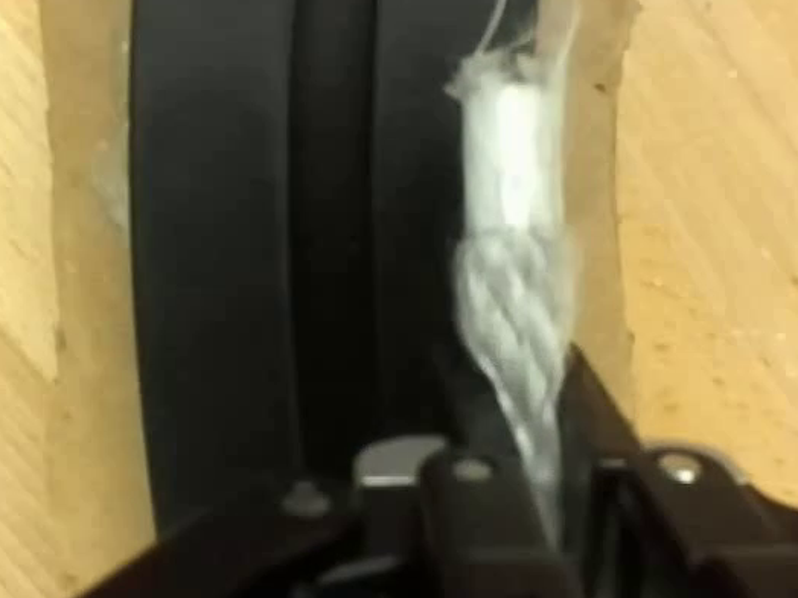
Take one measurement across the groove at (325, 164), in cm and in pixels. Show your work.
Physical size ≈ 1.3 cm
Opposite edges: (288, 164), (370, 164)
Apparent size = 370 - 288 = 82 px
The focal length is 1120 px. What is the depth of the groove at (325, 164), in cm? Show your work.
Distance = focal length · physical size / apparent size = 1120 · 1.3 / 82 = 17.8 cm
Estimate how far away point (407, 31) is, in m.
0.168
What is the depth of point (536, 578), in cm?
9.9
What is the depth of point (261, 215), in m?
0.168
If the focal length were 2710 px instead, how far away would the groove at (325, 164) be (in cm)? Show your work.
Distance = focal length · physical size / apparent size = 2710 · 1.3 / 82 = 43.0 cm
